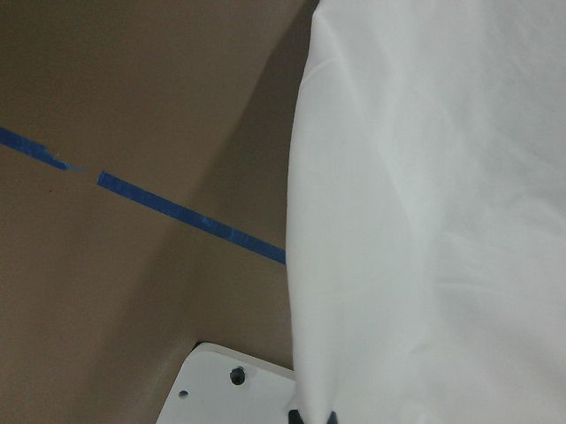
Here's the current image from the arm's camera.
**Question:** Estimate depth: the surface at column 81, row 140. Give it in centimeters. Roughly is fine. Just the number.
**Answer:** 27

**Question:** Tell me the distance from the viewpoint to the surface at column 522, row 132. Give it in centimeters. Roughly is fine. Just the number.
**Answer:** 30

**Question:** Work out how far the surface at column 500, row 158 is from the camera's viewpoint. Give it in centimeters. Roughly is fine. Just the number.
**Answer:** 30

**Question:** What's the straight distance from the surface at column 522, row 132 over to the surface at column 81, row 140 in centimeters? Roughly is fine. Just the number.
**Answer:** 31

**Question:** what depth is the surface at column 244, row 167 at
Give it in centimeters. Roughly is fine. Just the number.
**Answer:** 29

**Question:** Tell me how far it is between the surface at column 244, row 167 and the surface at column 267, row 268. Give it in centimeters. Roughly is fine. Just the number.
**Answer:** 8

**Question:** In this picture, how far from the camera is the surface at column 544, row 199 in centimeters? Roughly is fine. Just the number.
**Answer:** 31

